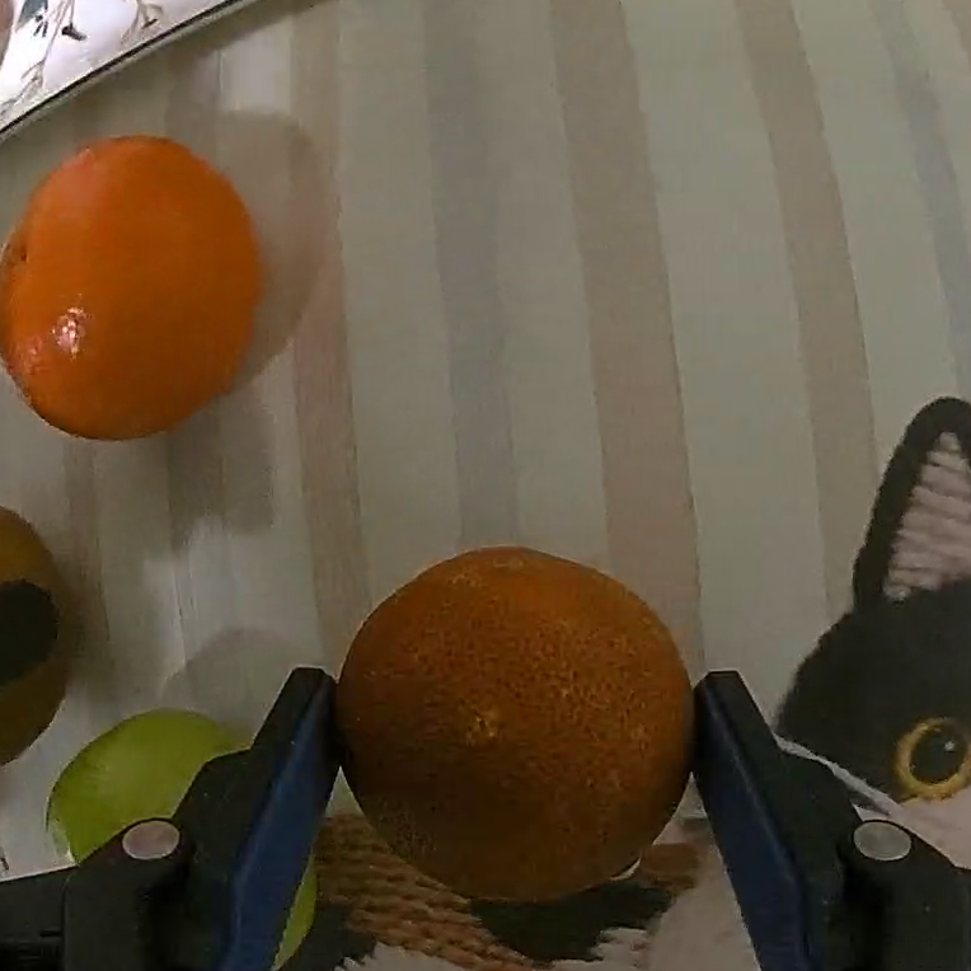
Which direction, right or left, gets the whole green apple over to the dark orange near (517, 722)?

right

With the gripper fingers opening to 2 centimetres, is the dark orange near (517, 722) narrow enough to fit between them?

no

